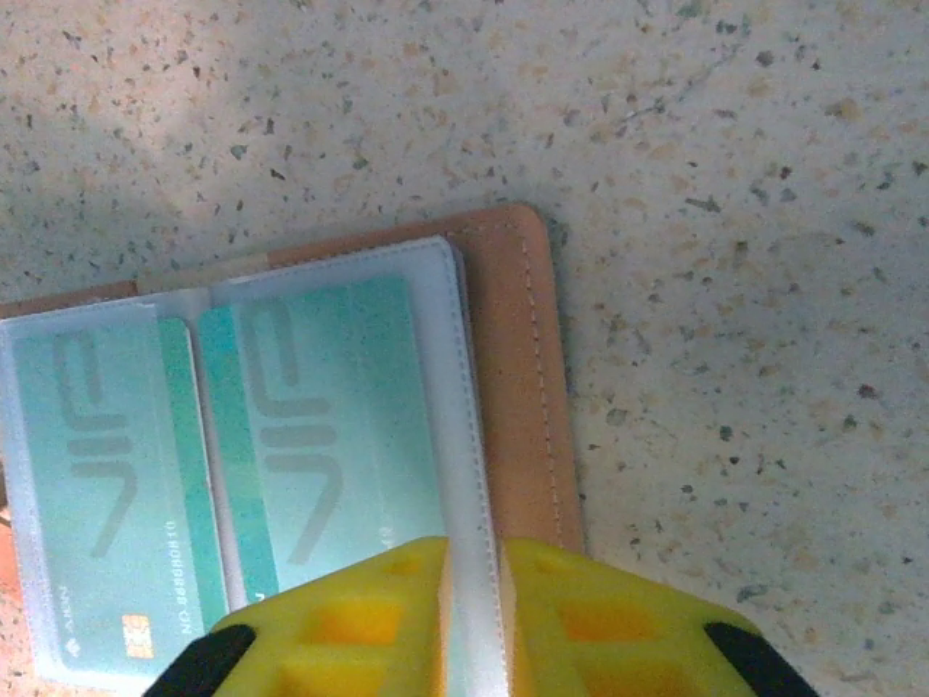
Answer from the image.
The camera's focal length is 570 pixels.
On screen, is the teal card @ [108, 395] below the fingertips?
No.

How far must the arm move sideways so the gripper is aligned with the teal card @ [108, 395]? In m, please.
I'd say 0.086m left.

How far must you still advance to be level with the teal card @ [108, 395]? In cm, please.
Estimated 4.7cm.

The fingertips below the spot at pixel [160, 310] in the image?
Yes.

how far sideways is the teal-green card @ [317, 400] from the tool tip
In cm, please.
It comes to 3.1cm left.

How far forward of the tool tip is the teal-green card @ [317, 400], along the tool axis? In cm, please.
2.7cm.

